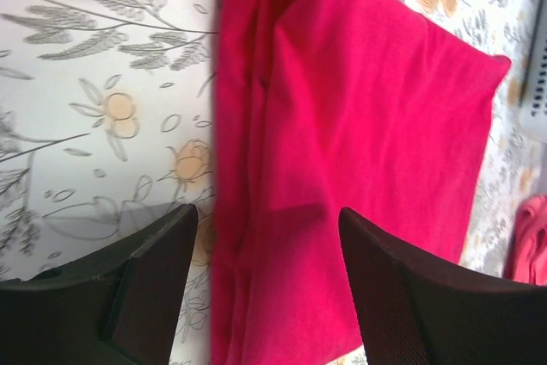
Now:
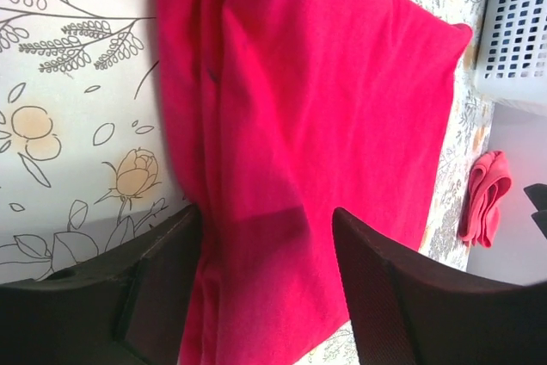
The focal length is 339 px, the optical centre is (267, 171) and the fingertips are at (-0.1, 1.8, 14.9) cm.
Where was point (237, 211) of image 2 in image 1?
[275, 200]
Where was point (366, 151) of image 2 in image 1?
[400, 167]
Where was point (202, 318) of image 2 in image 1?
[233, 303]
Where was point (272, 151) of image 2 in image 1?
[308, 155]
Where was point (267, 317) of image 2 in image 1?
[294, 309]
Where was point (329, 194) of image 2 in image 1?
[360, 203]
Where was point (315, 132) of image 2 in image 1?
[349, 142]
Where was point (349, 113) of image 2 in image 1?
[383, 128]
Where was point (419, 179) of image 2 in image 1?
[454, 203]
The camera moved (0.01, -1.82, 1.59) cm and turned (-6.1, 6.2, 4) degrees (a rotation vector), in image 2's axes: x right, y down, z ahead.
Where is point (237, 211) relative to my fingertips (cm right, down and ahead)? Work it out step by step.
Same point in image 1: (275, 200)
Lens distortion: small
With the camera's turn undone = (275, 200) rotated by (6.1, -6.2, -4) degrees = (239, 165)
Disparity in y = 165 - 211 = -46 px
Pixels from centre = 165 - 171 = -6 px
Depth = (focal length · move down - pixels from centre · move ahead) / disparity = (339 · (-1.82) - (-6) · 1.59) / (-46) = (-616.98 - (-9.54)) / (-46) = -607.44 / (-46) = 13.2 cm
Right of the camera = (x - centre x) · depth / focal length = (237 - 267) · 13.2 / 339 = -1.2 cm
Down from the camera = (y - centre y) · depth / focal length = (211 - 171) · 13.2 / 339 = 1.6 cm
From the fingertips = (right, down, depth) - fingertips = (-1.2, 1.6, 13.2) - (-0.1, 1.8, 14.9) = (-1.1, -0.2, -1.7) cm
Would closing now pinch that exact spot? maybe
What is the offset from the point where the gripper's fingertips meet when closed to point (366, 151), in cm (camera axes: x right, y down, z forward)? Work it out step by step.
Same point in image 1: (400, 167)
Lens distortion: small
With the camera's turn undone = (400, 167) rotated by (6.1, -6.2, -4) degrees = (358, 124)
Disparity in y = 124 - 151 = -27 px
Pixels from centre = 124 - 171 = -47 px
Depth = (focal length · move down - pixels from centre · move ahead) / disparity = (339 · (-1.82) - (-47) · 1.59) / (-27) = (-616.98 - (-74.73)) / (-27) = -542.25 / (-27) = 20.1 cm
Right of the camera = (x - centre x) · depth / focal length = (366 - 267) · 20.1 / 339 = 5.9 cm
Down from the camera = (y - centre y) · depth / focal length = (151 - 171) · 20.1 / 339 = -1.2 cm
From the fingertips = (right, down, depth) - fingertips = (5.9, -1.2, 20.1) - (-0.1, 1.8, 14.9) = (6.0, -3.0, 5.2) cm
Would closing now pinch that exact spot? no
